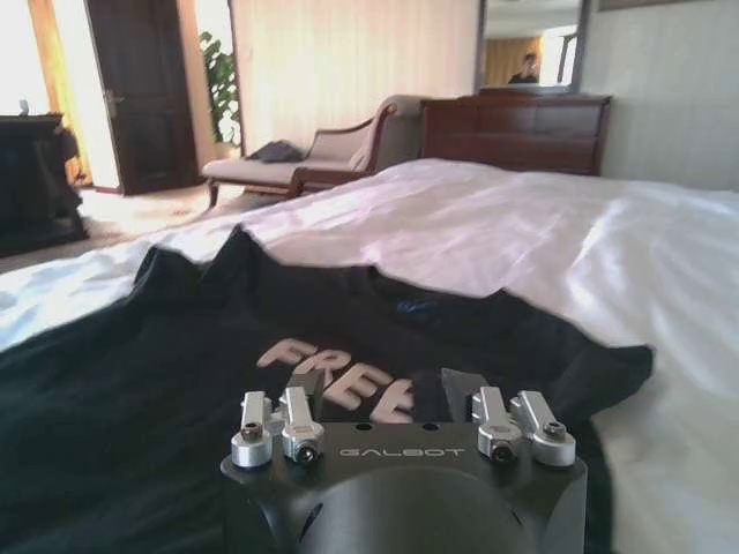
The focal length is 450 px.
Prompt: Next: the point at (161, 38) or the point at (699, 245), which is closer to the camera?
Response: The point at (699, 245)

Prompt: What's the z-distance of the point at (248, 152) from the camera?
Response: 451.5 centimeters

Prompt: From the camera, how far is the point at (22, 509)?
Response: 23.9 centimeters

